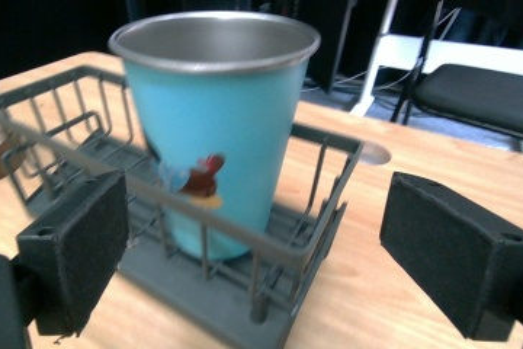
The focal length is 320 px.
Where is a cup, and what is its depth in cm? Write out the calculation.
Location: (228, 135)
Endpoints: (129, 82), (289, 129)
Size in the image = sqrt((289 - 129)**2 + (129 - 82)**2) = 167 px
Physical size ~ 6.9 cm
Depth = focal length * physical size / size in the image = 320 * 6.9 / 167 = 13.2 cm
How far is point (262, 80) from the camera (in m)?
0.109
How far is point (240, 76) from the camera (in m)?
0.104
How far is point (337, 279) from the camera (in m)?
0.220
